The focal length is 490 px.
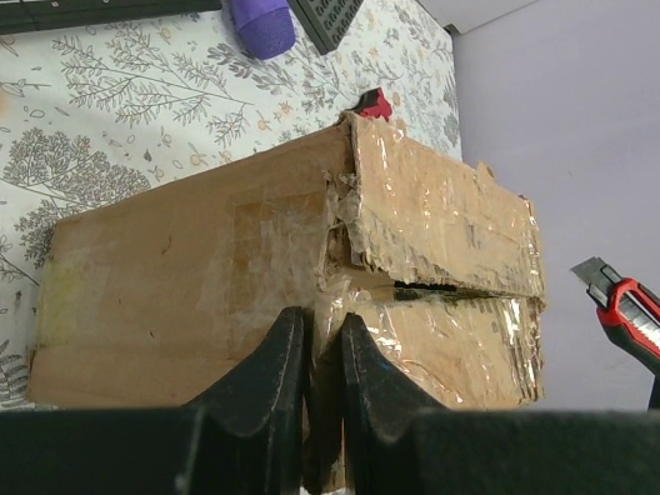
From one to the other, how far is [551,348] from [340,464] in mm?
718

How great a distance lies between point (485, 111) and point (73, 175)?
2.378ft

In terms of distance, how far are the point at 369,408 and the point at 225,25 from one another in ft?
1.372

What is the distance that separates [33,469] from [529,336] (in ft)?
0.805

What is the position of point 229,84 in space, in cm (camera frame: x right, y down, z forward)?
(-8.5, -13.7, 41.7)

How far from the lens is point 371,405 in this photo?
7.8cm

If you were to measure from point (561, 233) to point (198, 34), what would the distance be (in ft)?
1.989

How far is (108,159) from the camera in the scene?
12.59 inches

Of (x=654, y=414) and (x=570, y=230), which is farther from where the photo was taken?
(x=570, y=230)

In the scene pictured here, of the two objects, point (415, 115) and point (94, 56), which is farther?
point (415, 115)

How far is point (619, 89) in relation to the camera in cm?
73.2

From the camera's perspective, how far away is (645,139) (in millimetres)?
704

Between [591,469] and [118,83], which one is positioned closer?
[591,469]

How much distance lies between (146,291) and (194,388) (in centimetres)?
5.1

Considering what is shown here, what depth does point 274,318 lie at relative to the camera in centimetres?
14.0

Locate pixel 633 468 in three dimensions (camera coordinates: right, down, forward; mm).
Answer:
(20, 14, 31)

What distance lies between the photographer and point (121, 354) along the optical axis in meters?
0.192

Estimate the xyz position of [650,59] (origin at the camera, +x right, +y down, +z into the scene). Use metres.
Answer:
(0.465, -0.272, 0.713)

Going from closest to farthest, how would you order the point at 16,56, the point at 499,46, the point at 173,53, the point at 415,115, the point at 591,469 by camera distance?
the point at 591,469, the point at 16,56, the point at 173,53, the point at 415,115, the point at 499,46

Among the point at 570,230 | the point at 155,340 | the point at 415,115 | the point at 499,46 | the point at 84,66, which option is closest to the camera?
the point at 155,340

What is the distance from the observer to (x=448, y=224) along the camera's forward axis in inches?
6.98

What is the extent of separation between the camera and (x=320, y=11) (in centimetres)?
50.0

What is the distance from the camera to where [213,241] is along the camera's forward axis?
170mm
